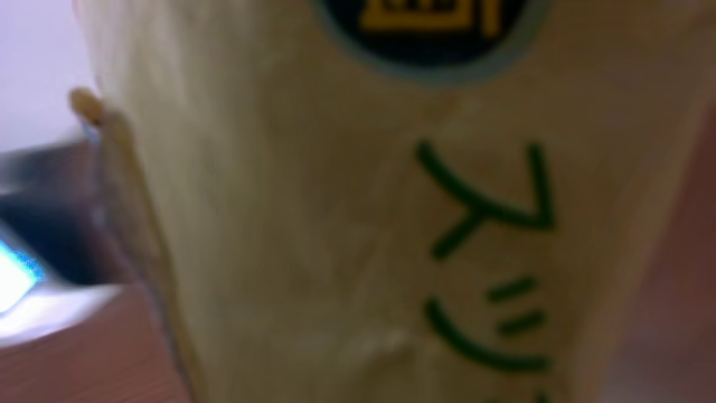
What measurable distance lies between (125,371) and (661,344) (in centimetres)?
42.8

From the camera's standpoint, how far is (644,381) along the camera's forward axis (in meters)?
0.223

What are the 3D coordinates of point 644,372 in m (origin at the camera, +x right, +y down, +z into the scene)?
(0.180, 0.107, 0.223)

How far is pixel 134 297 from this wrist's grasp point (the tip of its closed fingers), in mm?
318

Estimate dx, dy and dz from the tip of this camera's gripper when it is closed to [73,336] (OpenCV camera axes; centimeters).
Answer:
(-28.0, 10.1, 26.2)

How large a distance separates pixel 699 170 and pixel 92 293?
1.561 ft

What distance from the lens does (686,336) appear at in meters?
0.217

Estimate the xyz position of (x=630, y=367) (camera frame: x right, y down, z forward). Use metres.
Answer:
(0.173, 0.105, 0.225)

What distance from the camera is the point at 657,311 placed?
0.723 ft

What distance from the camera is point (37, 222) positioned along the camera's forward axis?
0.320m

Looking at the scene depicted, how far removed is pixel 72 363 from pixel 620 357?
47.2 centimetres

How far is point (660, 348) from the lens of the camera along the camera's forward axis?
0.724ft

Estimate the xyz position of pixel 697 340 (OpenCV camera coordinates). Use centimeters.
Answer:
(20.5, 8.4, 21.6)

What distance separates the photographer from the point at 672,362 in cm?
21.9

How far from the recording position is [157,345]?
0.328 metres

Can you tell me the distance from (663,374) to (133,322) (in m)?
0.411

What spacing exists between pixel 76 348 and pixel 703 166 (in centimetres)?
52.9

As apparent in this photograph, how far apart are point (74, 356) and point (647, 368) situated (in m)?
0.482

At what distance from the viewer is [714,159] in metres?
0.209

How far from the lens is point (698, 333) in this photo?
8.48 inches
